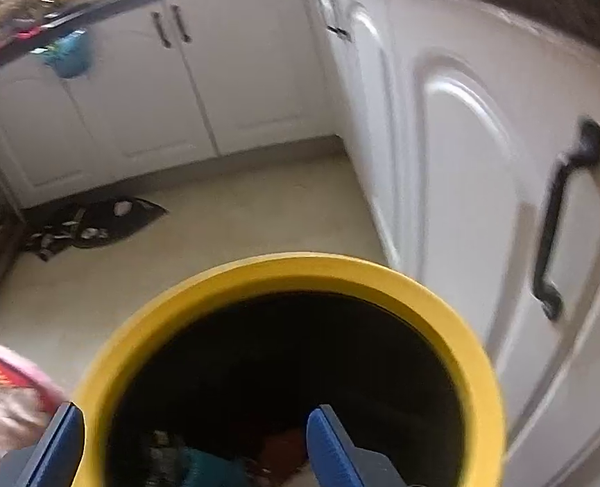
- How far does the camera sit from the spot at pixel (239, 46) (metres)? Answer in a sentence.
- In camera coordinates, the spot at pixel (239, 46) has a depth of 1.23 m.
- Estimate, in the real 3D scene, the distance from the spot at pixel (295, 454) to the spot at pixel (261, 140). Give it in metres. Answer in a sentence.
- The real-world distance between the spot at pixel (295, 454) and the spot at pixel (261, 140) is approximately 1.20 m.
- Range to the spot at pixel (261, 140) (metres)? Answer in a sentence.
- The spot at pixel (261, 140) lies at roughly 1.45 m from the camera.
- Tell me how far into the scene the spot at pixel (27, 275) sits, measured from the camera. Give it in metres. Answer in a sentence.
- Along the camera's viewing axis, the spot at pixel (27, 275) is 1.28 m out.
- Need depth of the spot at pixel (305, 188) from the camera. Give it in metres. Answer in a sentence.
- From where the picture was taken, the spot at pixel (305, 188) is about 1.39 m away.
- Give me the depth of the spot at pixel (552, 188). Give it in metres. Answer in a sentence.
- The depth of the spot at pixel (552, 188) is 0.19 m.
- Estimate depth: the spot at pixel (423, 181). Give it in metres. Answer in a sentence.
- The photo places the spot at pixel (423, 181) at a depth of 0.53 m.
